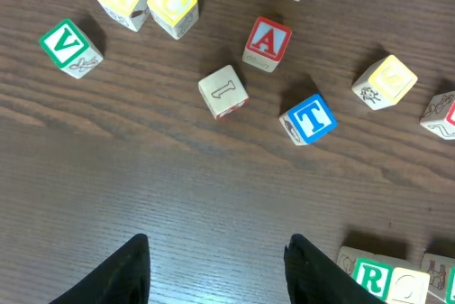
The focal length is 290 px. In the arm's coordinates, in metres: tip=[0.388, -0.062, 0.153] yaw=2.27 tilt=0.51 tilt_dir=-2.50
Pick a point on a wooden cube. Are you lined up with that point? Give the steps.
Wooden cube: at (222, 90)
Going straight down, the gripper lands at: (208, 195)
Error right in the image ~ 0.010 m
Error up in the image ~ 0.085 m
Image right, in the arm's axes = (cos(yaw), sin(yaw)) = (cos(2.27), sin(2.27)) = (-0.644, 0.765)
Image up, in the arm's axes = (-sin(yaw), cos(yaw)) = (-0.765, -0.644)
Move = error right * image right + error up * image up = 0.010 * (-0.644, 0.765) + 0.085 * (-0.765, -0.644) = (-0.071, -0.047) m
Target = tip + move = (0.388, -0.062) + (-0.071, -0.047) = (0.317, -0.109) m
Distance to move = sqrt((-0.071)**2 + (-0.047)**2) = 0.085 m
Lined up (within 0.02 m)? 0.085 >= 0.02, so no
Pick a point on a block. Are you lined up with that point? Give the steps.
Block: at (70, 49)
Going straight down, the gripper lands at: (208, 195)
Error right in the image ~ -0.109 m
Error up in the image ~ 0.116 m
Image right, in the arm's axes = (cos(yaw), sin(yaw)) = (cos(2.27), sin(2.27)) = (-0.644, 0.765)
Image up, in the arm's axes = (-sin(yaw), cos(yaw)) = (-0.765, -0.644)
Move = error right * image right + error up * image up = -0.109 * (-0.644, 0.765) + 0.116 * (-0.765, -0.644) = (-0.019, -0.158) m
Target = tip + move = (0.388, -0.062) + (-0.019, -0.158) = (0.369, -0.220) m
Distance to move = sqrt((-0.019)**2 + (-0.158)**2) = 0.159 m
Lined up (within 0.02 m)? 0.159 >= 0.02, so no
